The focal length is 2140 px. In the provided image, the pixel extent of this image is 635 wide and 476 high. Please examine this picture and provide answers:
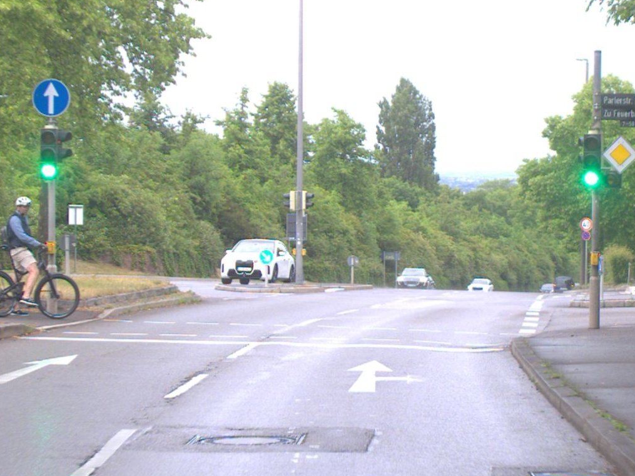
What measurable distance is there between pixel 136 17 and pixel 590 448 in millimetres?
28386

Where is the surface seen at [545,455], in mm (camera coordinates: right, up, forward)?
(1507, -1430, 14195)

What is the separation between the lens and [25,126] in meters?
38.2

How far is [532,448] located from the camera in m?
14.6

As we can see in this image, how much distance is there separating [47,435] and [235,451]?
1609 mm

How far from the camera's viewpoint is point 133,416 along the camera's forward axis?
17114mm

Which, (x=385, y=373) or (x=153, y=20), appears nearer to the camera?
(x=385, y=373)

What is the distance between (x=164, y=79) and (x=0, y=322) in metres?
14.6

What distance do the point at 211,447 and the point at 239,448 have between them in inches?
12.5

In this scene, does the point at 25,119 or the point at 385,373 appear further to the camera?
the point at 25,119

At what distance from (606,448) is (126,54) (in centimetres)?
2816

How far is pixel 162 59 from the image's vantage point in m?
42.7

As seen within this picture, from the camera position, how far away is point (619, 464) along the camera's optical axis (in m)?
13.5

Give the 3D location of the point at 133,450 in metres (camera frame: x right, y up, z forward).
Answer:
(-1.22, -1.40, 14.21)

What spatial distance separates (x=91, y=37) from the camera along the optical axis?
117 ft

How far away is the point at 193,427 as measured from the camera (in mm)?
15961

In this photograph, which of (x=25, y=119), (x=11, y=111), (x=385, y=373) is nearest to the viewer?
(x=385, y=373)

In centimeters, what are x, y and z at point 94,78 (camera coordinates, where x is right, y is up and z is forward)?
(-382, 270, 3657)

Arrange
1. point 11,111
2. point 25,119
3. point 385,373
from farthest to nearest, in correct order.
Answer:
point 25,119
point 11,111
point 385,373

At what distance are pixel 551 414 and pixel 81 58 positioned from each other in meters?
20.8

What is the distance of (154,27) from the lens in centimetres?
4203

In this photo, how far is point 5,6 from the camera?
33599mm

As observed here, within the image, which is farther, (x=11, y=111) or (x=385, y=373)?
(x=11, y=111)
